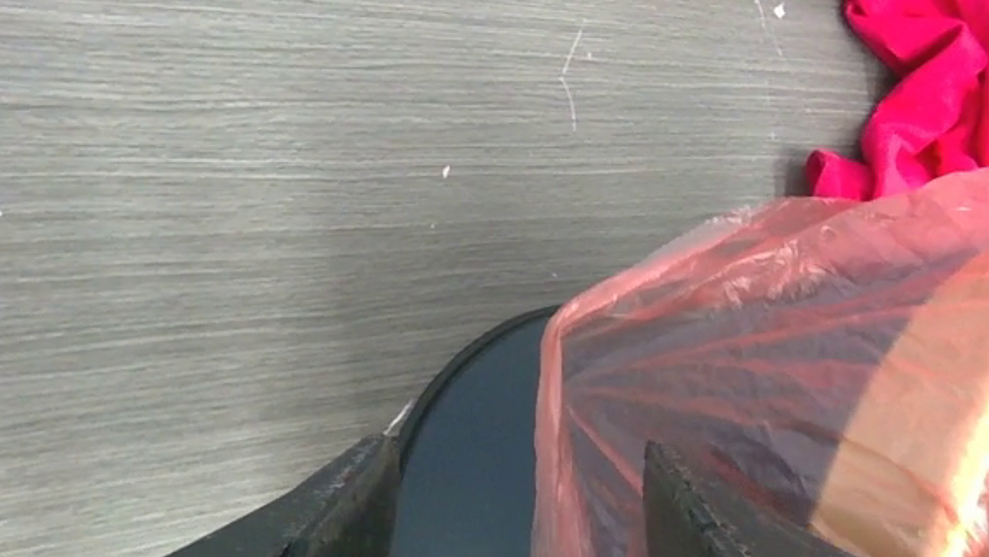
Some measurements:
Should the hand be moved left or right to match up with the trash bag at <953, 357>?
right

